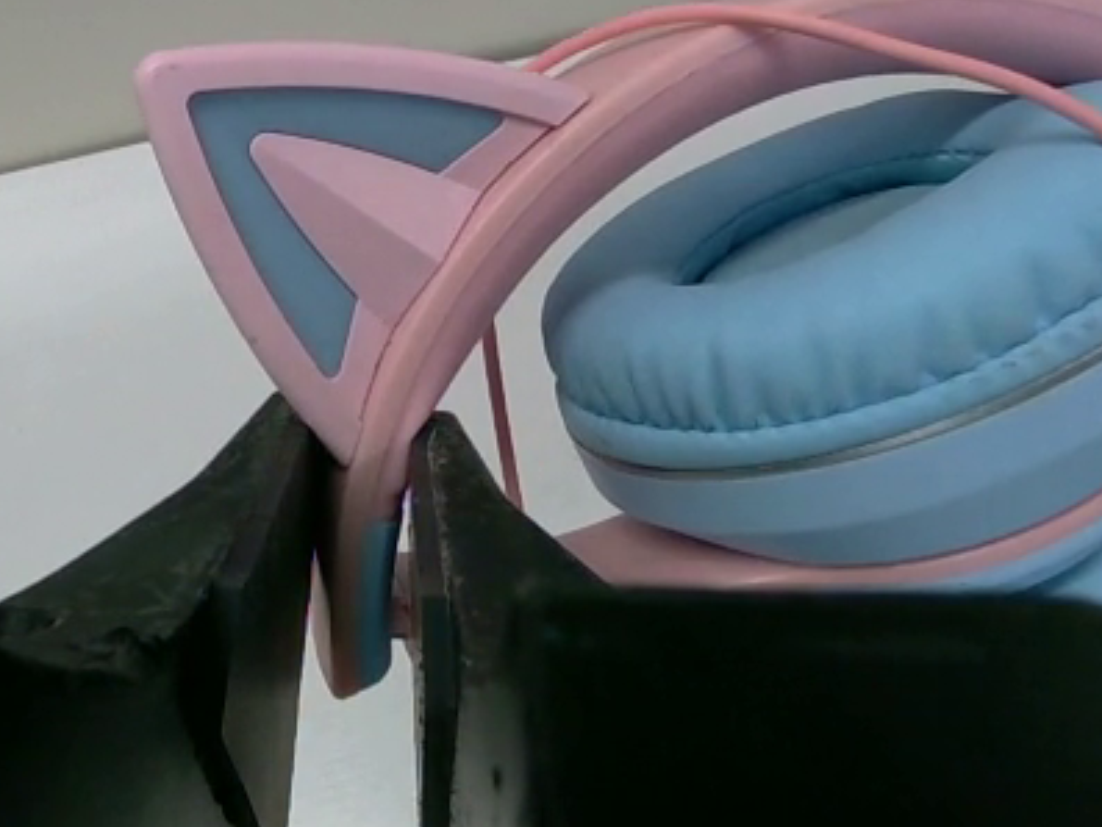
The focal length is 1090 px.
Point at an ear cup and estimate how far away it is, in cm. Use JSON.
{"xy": [889, 334], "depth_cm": 12.7}
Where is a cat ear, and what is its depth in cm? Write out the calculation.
Location: (328, 167)
Endpoints: (145, 65), (441, 261)
Size in the image = sqrt((441 - 145)**2 + (261 - 65)**2) = 355 px
Physical size ~ 4.0 cm
Distance = focal length * physical size / size in the image = 1090 * 4.0 / 355 = 12.3 cm
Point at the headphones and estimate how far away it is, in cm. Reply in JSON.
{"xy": [956, 337], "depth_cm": 12.5}
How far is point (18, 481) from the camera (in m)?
0.626
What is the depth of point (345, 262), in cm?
12.6
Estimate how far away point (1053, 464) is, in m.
0.128
